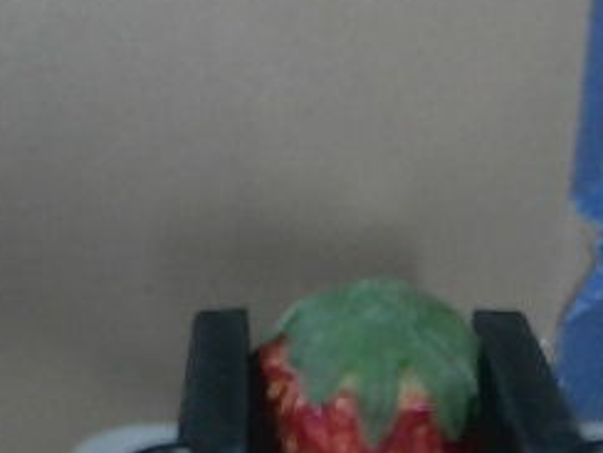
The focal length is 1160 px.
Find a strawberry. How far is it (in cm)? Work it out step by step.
Pixel: (366, 370)
Opposite edges: (263, 419), (470, 419)
Size in pixels = 470 - 263 = 207 px
Real size: about 2.4 cm
Distance = focal length * real size / size in pixels = 1160 * 2.4 / 207 = 13.4 cm
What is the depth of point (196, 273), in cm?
16.0
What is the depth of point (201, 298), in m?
0.161
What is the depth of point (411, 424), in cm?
13.3
